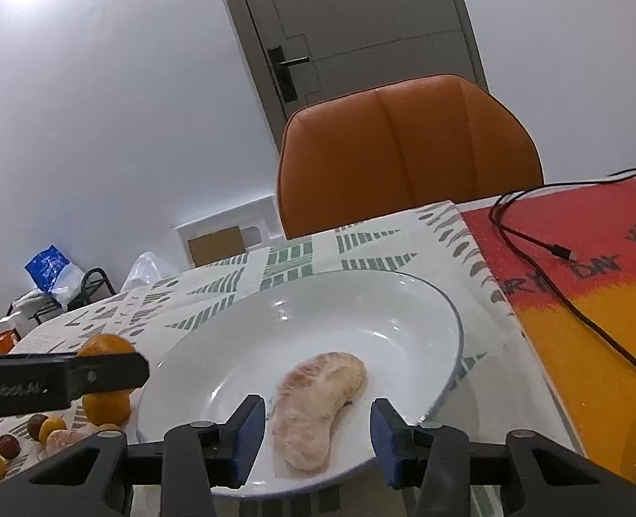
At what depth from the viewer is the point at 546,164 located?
4.034 feet

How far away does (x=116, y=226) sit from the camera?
1.822 m

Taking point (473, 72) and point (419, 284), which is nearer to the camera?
point (419, 284)

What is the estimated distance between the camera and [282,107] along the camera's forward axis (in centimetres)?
161.7

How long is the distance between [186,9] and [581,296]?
5.684ft

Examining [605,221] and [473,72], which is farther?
[473,72]

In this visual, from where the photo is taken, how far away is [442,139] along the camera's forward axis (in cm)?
74.4

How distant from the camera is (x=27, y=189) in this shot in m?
1.744

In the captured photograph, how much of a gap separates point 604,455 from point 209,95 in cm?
172.7

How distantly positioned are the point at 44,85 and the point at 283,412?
6.633ft

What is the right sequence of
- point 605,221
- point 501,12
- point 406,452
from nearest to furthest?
point 406,452
point 605,221
point 501,12

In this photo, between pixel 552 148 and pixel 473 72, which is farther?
pixel 473 72

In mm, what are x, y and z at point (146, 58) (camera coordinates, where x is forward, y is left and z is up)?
(1533, 701, 847)

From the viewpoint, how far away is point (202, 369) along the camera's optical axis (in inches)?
11.57

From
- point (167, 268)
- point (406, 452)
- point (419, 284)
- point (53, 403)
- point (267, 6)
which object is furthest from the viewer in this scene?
point (167, 268)

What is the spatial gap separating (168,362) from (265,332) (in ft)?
0.261

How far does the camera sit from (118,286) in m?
1.933

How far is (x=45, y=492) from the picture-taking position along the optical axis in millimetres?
54

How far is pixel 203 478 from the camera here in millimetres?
67

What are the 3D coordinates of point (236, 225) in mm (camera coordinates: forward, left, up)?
(1781, 341, 143)

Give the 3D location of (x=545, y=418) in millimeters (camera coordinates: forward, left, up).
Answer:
(173, -109, -73)

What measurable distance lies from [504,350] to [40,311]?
7.337 ft

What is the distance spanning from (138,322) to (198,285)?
8.6cm
